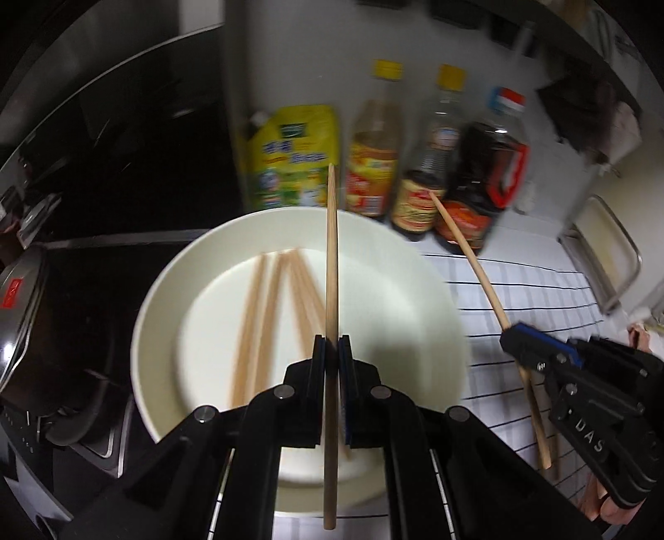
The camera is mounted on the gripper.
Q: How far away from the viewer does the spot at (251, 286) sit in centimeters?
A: 27.5 cm
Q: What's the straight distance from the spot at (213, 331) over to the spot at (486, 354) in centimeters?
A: 31.6 cm
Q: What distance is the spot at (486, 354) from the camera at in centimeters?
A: 26.1 cm
